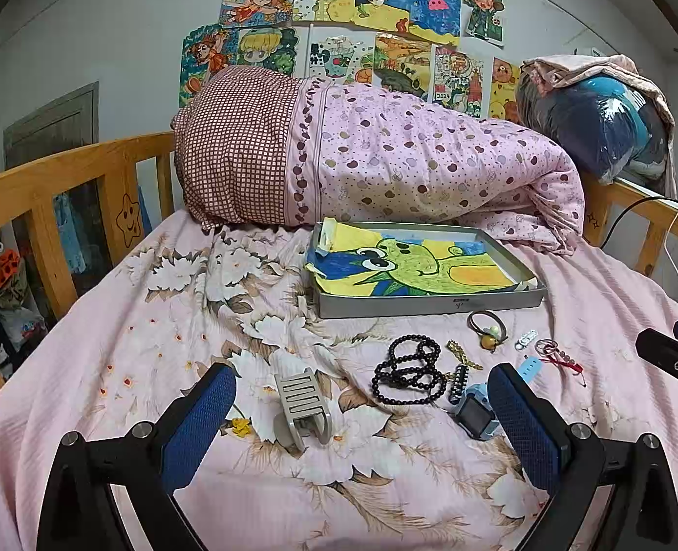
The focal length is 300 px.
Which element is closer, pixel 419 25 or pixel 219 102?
pixel 219 102

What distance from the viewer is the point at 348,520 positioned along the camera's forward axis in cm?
14.8

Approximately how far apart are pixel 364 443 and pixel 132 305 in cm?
33.0

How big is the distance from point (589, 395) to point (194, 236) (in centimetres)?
68.2

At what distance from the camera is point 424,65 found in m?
1.029

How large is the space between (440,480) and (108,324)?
368mm

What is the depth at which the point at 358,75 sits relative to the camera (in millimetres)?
1037

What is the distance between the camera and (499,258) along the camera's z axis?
0.512 metres

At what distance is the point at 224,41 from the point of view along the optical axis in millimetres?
878

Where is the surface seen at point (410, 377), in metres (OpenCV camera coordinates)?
(0.069, 0.100, 0.274)

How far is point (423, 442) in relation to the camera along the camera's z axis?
0.202 metres

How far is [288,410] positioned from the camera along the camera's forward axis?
19.0cm

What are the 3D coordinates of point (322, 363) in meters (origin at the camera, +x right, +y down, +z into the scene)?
(-0.017, 0.087, 0.289)

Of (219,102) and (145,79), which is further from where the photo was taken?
(145,79)

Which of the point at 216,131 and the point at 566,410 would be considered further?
the point at 216,131

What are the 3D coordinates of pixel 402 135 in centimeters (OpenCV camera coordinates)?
(12.1, -27.8, 53.8)

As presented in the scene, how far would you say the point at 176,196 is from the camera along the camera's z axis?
2.275ft

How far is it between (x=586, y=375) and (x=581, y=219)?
447 millimetres

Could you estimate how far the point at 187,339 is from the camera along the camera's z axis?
0.292 meters

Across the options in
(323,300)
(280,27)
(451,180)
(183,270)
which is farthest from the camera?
(280,27)

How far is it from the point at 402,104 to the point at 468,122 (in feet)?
0.521

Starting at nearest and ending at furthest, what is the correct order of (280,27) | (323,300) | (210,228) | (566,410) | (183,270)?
(566,410), (323,300), (183,270), (210,228), (280,27)

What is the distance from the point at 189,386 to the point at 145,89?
132.7cm
